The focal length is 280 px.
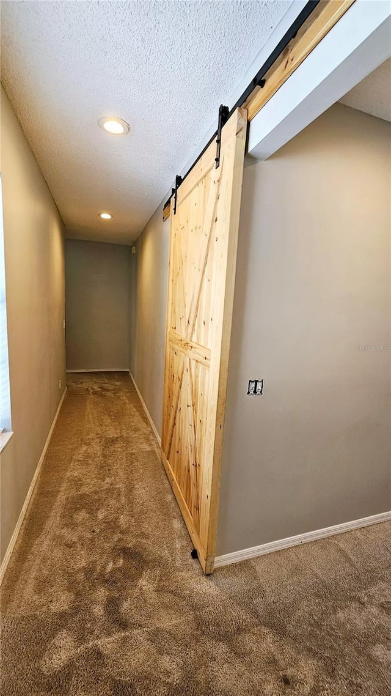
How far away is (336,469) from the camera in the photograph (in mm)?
1901

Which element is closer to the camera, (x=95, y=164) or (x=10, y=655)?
(x=10, y=655)

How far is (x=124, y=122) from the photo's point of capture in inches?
69.7

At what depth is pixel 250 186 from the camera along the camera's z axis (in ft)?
4.66

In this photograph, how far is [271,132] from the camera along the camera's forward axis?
1193mm

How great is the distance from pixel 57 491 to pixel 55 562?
0.70 metres

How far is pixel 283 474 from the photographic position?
69.7 inches

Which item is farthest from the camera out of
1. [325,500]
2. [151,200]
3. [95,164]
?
[151,200]

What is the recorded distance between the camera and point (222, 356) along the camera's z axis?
1.48m

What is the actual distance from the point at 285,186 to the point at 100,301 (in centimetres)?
523

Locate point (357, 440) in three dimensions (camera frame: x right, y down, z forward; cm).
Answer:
(111, 64, 191)

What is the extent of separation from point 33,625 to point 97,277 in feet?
18.4

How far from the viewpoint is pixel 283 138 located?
125cm

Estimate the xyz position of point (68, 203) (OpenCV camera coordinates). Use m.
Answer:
(-1.61, -1.84, 3.54)

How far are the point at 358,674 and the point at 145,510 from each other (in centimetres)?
145

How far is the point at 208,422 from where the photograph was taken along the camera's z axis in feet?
5.37

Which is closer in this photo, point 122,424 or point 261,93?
point 261,93

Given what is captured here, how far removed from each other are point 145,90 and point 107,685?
2.77 m

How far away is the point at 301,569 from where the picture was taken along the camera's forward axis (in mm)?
1734

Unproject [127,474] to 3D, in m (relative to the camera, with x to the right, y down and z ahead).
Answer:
(-0.62, 1.17, 2.57)

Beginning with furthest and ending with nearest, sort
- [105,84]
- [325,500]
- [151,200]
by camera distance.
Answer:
[151,200] > [325,500] > [105,84]

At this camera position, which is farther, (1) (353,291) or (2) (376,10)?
(1) (353,291)

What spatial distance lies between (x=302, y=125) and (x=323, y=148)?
1.54 feet
